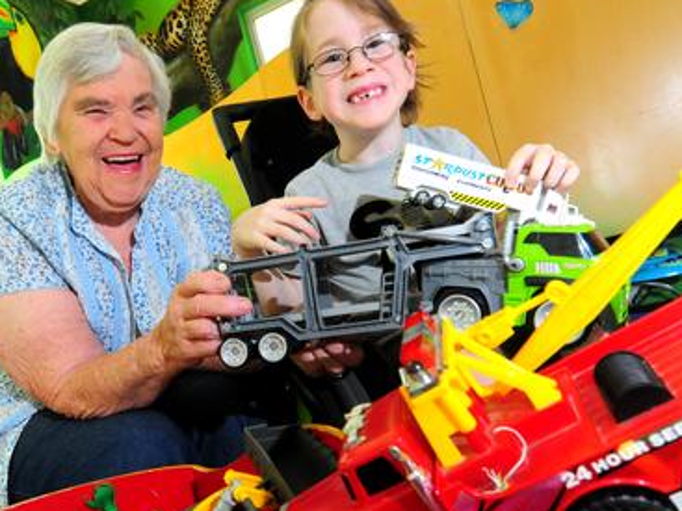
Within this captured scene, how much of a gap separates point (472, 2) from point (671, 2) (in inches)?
23.4

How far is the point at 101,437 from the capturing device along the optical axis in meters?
0.88

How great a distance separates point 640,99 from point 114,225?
1.75 metres

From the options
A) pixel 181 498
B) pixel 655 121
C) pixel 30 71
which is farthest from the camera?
pixel 30 71

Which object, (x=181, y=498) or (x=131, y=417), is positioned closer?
(x=181, y=498)

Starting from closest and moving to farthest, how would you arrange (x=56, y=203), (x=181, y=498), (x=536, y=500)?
(x=536, y=500)
(x=181, y=498)
(x=56, y=203)

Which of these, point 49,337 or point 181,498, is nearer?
point 181,498

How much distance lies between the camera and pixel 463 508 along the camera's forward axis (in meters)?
0.48

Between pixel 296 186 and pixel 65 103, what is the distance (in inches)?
18.7

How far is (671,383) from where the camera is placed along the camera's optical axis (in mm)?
484

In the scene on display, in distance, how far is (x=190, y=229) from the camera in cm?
128

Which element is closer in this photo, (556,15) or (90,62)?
(90,62)

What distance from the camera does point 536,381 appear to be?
0.50 m

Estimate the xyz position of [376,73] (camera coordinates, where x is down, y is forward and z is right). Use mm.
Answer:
(-316, 1149, 58)

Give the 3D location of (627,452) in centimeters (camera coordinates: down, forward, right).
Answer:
(13, 47, 19)

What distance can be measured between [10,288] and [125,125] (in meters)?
0.37

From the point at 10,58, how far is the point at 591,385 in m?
4.10

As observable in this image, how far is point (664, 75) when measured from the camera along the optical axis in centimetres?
219

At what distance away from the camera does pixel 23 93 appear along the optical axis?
12.5 ft

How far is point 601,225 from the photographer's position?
232cm

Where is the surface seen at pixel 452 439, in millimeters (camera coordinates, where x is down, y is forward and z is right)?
(133, 495, 79)

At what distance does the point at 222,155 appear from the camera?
269 cm

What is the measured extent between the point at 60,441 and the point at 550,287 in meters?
0.69
